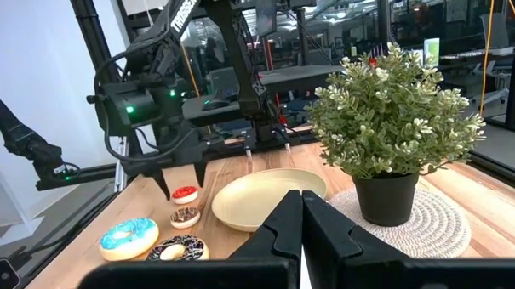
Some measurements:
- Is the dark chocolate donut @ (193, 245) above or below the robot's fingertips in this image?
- In the image, the dark chocolate donut @ (193, 245) is below the robot's fingertips.
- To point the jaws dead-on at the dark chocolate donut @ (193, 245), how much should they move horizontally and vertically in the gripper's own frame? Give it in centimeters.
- It's 12.0 centimeters to the left and 18.6 centimeters down.
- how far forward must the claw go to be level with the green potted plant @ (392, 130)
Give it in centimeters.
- About 19.0 centimeters.
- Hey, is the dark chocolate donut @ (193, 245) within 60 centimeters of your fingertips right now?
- Yep.
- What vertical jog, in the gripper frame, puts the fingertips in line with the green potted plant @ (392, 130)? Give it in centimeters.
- For the arm to point straight at the green potted plant @ (392, 130), its up/down shift in the tool frame is 2.5 centimeters down.
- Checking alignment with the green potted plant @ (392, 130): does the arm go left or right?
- Right, I think.
